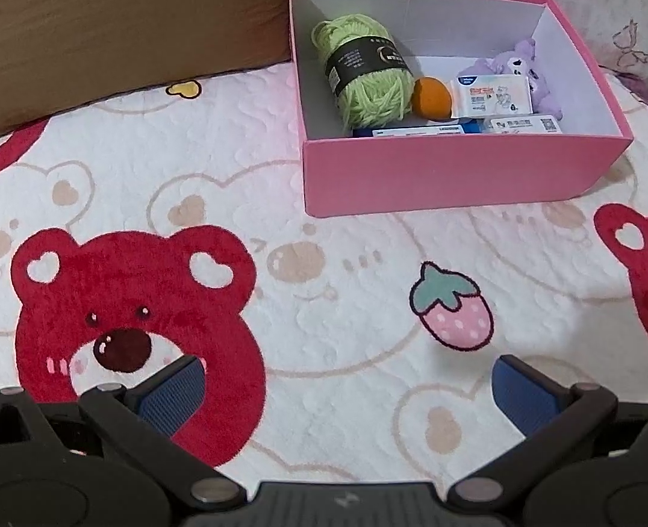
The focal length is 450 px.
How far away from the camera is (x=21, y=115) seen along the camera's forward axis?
0.410m

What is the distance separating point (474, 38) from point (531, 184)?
0.201 meters

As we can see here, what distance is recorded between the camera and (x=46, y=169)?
1.344 ft

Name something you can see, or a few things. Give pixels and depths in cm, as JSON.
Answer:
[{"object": "white tissue pack", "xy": [494, 97], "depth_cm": 40.4}, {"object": "purple plush toy", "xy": [530, 64], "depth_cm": 43.0}, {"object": "pink box", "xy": [461, 170], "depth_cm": 34.0}, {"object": "green yarn skein", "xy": [367, 67], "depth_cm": 37.8}, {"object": "bear-print blanket", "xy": [340, 269], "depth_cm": 37.8}, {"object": "small orange ball", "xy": [430, 97], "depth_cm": 41.0}]

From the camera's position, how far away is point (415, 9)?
0.408 meters

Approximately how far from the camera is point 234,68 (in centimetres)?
45.5

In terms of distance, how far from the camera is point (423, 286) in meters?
0.373

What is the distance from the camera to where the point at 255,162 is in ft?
1.361

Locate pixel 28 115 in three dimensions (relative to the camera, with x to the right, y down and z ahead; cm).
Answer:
(-34.3, -16.7, 41.7)

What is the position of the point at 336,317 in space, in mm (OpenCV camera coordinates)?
(10, 44, 362)

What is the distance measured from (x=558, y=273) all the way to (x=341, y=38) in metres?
0.302

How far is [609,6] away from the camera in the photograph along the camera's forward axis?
0.394 meters

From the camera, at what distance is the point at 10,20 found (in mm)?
320

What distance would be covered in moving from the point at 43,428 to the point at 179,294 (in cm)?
30.1

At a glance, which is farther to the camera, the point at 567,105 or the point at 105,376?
the point at 567,105

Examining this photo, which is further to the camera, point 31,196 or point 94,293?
point 31,196

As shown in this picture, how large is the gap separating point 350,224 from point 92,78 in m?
0.317

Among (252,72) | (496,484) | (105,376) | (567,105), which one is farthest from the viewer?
(252,72)
